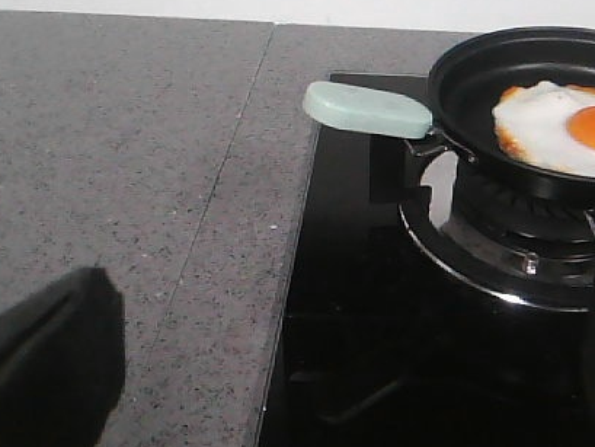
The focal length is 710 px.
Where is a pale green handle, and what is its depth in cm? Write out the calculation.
Pixel: (339, 105)
Opposite edges: (303, 100), (431, 121)
Apparent size = √((431 - 303)² + (121 - 100)²) = 130 px
Real size ≈ 6.2 cm
Depth = focal length × real size / apparent size = 710 × 6.2 / 130 = 33.9 cm
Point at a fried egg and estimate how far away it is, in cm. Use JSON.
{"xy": [575, 130], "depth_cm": 38.4}
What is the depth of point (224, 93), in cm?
56.1
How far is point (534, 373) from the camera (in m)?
0.341
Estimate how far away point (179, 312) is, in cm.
37.2
